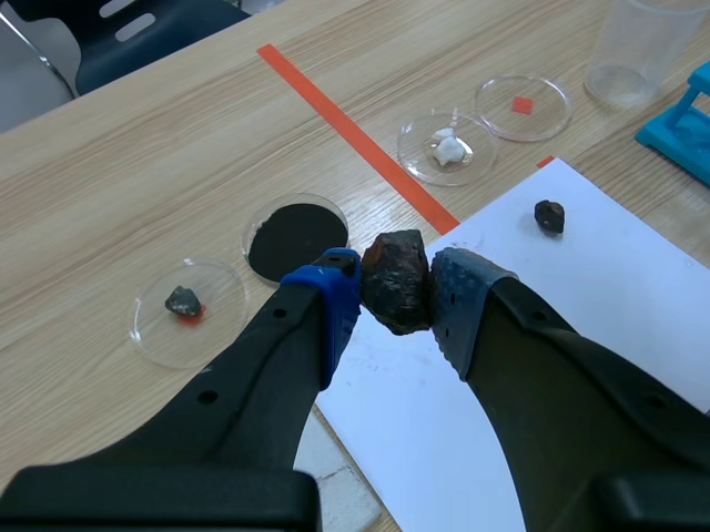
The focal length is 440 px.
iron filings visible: 1
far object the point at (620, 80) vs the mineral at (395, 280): the point at (620, 80)
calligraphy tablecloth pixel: not found
